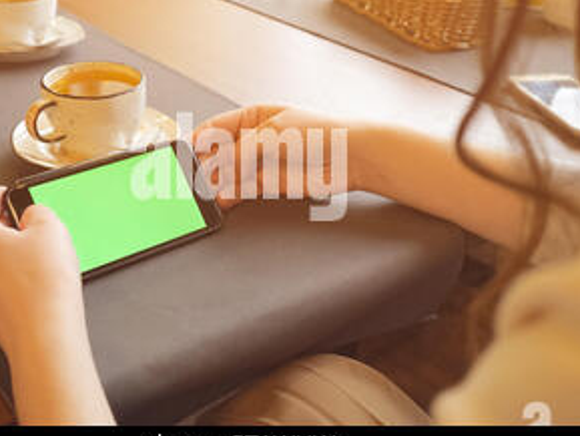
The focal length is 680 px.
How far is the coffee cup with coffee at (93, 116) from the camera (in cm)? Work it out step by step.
Endpoints: (26, 112), (145, 112)
Actual size ≈ 11.8 cm
Size in the image = 145 - 26 = 119 px
Depth = focal length * actual size / size in the image = 680 * 11.8 / 119 = 67.4 cm
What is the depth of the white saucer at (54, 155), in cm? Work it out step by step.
Endpoints: (10, 144), (178, 133)
Actual size ≈ 17.4 cm
Size in the image = sqrt((178 - 10)^2 + (144 - 133)^2) = 168 px
Depth = focal length * actual size / size in the image = 680 * 17.4 / 168 = 70.4 cm
